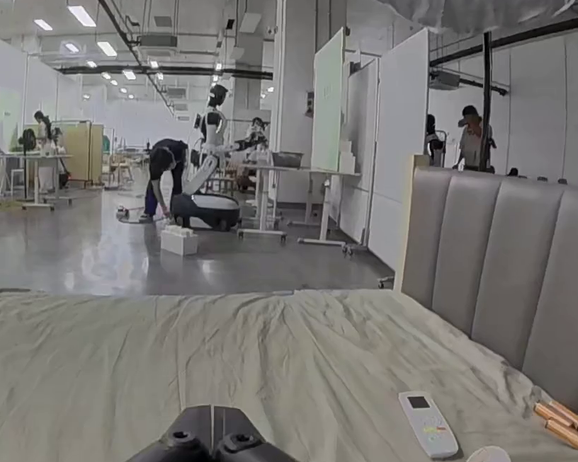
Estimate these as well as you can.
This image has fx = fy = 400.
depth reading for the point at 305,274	2.95 m
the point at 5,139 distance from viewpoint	5.63 m
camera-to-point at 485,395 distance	0.59 m
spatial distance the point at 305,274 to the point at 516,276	2.29 m
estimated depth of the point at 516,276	0.69 m
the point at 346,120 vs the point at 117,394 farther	the point at 346,120
